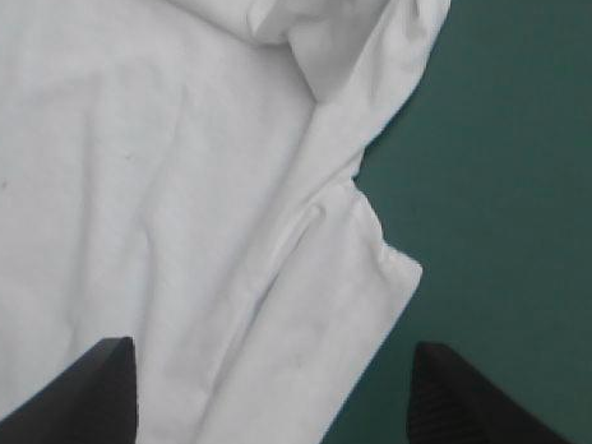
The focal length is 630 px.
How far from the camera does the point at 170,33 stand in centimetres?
36.0

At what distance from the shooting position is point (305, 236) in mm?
338

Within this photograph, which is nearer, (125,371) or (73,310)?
(125,371)

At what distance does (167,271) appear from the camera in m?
0.342

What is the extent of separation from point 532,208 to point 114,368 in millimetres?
274

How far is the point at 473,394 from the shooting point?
98mm

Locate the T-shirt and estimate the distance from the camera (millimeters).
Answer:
(52, 134), 360 millimeters

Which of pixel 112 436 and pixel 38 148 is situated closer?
pixel 112 436

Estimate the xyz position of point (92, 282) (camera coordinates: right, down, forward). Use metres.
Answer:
(-0.113, 0.034, 0.345)

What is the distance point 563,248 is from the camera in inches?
12.86

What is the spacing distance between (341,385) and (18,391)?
0.577ft

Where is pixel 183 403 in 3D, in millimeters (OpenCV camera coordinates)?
(-60, 96, 332)

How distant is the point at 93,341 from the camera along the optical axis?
1.116ft

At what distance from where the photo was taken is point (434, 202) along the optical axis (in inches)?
13.21

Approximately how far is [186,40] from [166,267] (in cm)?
13.0

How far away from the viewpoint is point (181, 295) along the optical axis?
340 millimetres

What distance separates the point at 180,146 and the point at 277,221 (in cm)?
7.0
